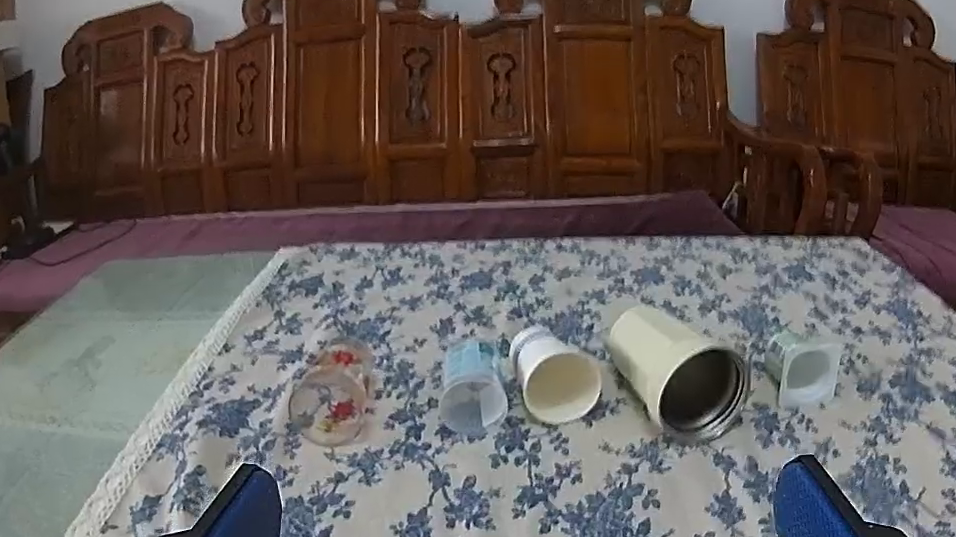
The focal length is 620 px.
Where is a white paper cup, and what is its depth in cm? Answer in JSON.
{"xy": [560, 382], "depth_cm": 53.5}
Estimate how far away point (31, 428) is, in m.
0.493
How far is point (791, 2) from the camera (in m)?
1.478
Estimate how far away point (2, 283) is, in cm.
109.8
